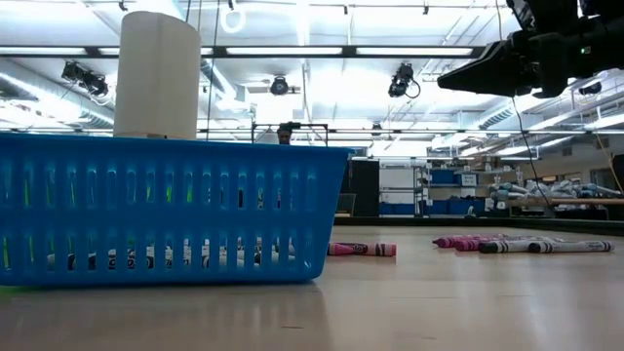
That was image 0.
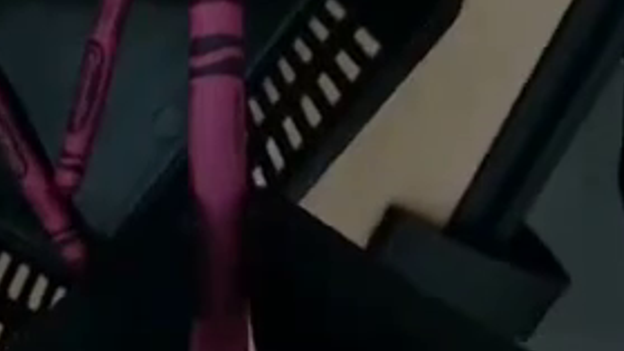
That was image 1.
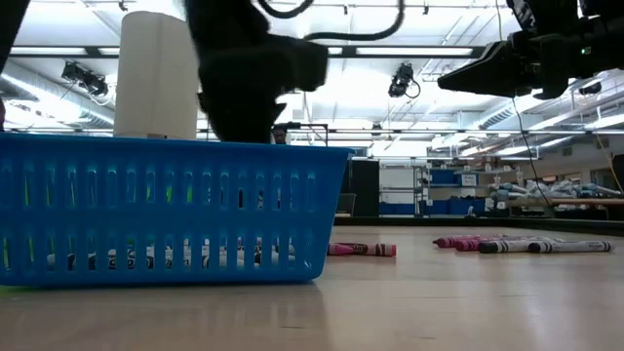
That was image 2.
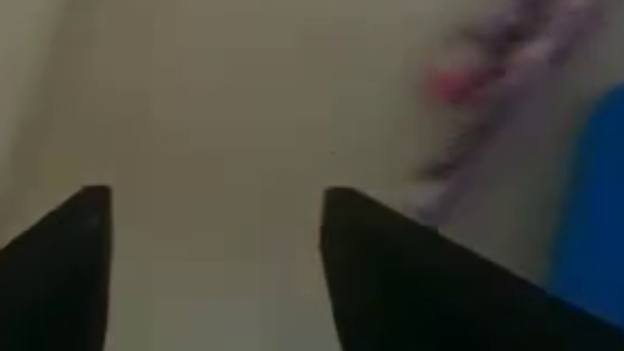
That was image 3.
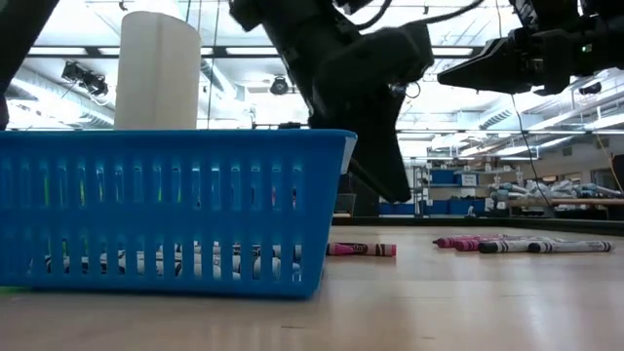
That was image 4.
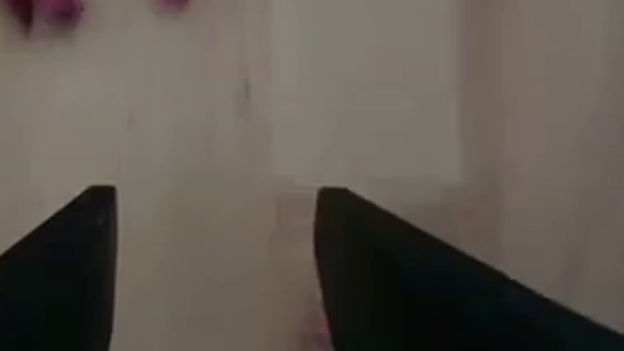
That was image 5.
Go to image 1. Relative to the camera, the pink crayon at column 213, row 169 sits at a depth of 10 centimeters.
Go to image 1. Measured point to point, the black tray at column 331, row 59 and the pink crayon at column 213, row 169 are 9 centimeters apart.
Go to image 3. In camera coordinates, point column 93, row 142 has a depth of 16 centimeters.
